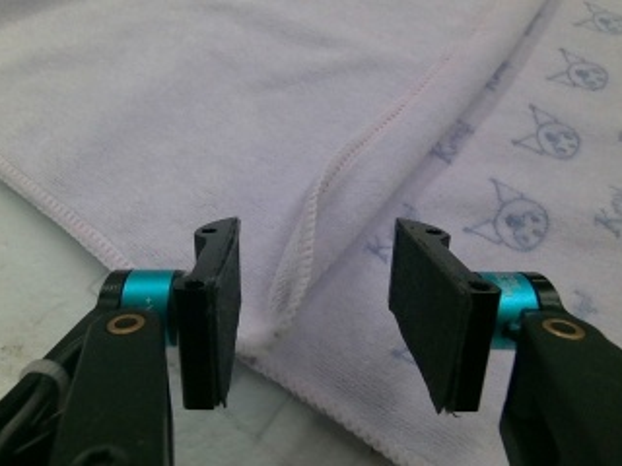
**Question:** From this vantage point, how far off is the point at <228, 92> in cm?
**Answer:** 18 cm

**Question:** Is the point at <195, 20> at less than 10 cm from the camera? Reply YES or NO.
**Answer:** NO

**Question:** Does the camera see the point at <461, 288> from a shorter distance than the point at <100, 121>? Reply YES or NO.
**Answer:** YES

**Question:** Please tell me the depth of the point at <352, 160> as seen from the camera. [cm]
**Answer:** 15 cm

